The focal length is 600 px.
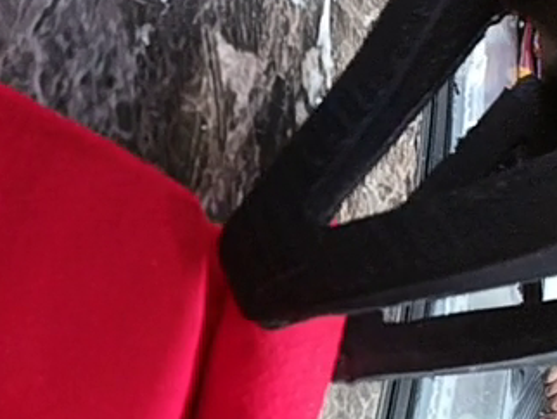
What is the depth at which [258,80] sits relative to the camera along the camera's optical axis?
0.12 meters

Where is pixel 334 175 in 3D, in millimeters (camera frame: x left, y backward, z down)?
(-8, -81, -5)

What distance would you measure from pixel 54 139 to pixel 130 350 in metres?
0.03

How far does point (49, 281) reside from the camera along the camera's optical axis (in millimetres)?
72

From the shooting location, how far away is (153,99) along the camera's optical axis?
89mm

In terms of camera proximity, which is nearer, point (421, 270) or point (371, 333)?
point (421, 270)

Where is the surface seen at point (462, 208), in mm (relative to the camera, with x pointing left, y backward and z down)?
(-22, -69, 0)

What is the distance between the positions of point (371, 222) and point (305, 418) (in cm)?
4.0

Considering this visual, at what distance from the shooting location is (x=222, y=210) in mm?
107

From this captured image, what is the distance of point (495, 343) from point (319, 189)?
0.04 metres

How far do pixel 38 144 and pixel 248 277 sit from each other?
33 mm

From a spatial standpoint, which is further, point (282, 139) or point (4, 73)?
point (282, 139)

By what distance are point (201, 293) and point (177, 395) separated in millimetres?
17

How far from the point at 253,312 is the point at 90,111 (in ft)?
0.12

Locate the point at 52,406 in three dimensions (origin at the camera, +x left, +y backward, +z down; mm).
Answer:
(29, -70, 25)

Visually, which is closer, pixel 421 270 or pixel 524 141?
pixel 421 270

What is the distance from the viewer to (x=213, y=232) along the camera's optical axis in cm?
9.8

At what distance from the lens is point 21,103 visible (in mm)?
66

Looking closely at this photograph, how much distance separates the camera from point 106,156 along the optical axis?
0.08 metres

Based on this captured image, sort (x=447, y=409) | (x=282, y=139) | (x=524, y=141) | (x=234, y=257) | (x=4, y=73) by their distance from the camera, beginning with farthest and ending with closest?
(x=447, y=409) → (x=282, y=139) → (x=524, y=141) → (x=234, y=257) → (x=4, y=73)

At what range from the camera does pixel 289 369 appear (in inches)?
3.61

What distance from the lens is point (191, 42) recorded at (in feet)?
0.32

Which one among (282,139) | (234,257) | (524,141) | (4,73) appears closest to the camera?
(4,73)
